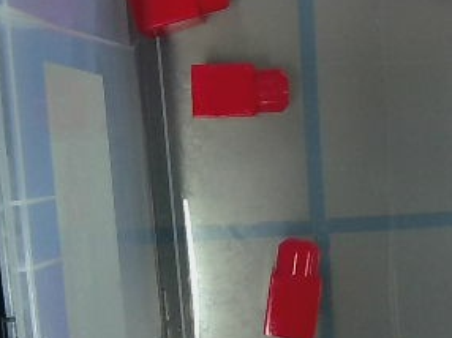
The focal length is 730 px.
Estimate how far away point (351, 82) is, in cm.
46.3
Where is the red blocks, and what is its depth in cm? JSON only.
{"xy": [293, 288], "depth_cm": 43.7}
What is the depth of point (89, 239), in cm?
36.2
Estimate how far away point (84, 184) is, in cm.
36.1
